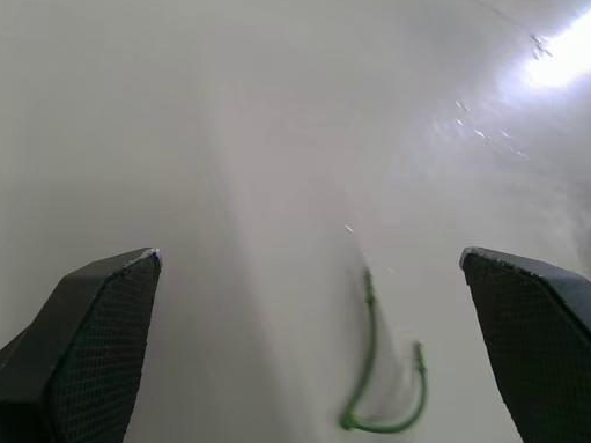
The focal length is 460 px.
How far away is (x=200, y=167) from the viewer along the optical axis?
0.131m

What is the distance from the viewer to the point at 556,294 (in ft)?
0.237

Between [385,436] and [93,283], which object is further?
[385,436]

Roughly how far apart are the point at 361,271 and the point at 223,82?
0.256ft

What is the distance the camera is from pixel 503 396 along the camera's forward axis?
0.085m

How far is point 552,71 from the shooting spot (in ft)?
1.387

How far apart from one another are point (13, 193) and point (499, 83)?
315 mm

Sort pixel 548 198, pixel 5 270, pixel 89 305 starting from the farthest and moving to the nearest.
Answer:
pixel 548 198 > pixel 5 270 > pixel 89 305

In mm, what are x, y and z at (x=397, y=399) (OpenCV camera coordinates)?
(31, 54, 138)

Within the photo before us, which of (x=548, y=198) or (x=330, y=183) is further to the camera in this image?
(x=548, y=198)

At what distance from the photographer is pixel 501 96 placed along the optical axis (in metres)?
0.311

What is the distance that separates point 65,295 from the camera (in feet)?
0.224

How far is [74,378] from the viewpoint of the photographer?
60 mm

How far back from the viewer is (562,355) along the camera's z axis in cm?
6.9

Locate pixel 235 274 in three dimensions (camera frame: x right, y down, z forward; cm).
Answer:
(-1.6, 1.4, 12.2)

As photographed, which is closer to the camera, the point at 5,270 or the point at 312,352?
the point at 5,270

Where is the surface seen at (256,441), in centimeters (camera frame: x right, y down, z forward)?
(-0.9, 5.2, 10.5)

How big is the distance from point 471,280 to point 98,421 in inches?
3.01

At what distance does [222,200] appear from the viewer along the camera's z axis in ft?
0.429

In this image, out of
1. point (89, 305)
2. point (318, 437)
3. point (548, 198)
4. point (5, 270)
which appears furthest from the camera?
point (548, 198)

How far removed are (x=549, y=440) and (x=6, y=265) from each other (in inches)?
4.04

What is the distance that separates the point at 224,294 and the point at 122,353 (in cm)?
4.2

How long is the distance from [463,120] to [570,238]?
100mm
